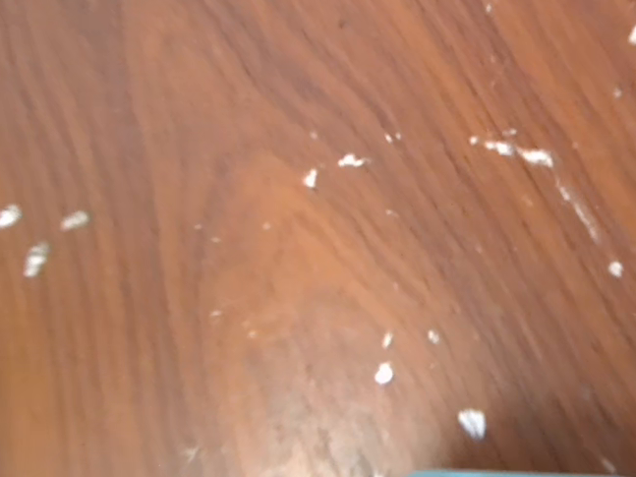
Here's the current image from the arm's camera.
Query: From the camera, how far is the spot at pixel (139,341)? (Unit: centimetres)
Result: 14.4
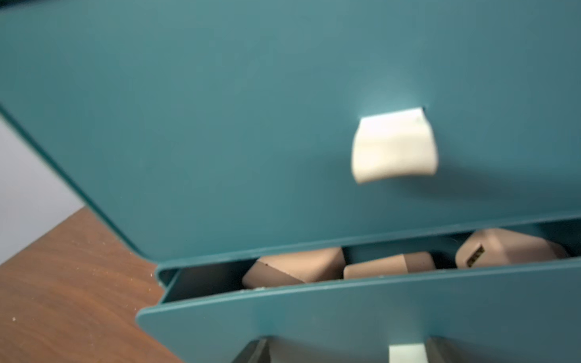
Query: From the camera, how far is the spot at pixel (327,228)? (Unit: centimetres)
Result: 7.7
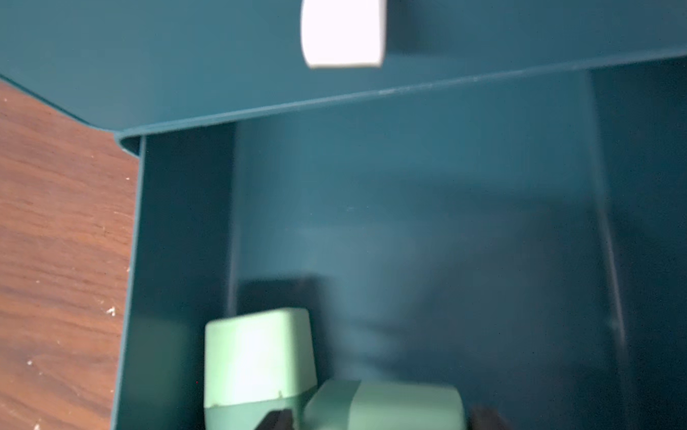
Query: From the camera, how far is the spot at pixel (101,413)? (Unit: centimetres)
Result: 17.8
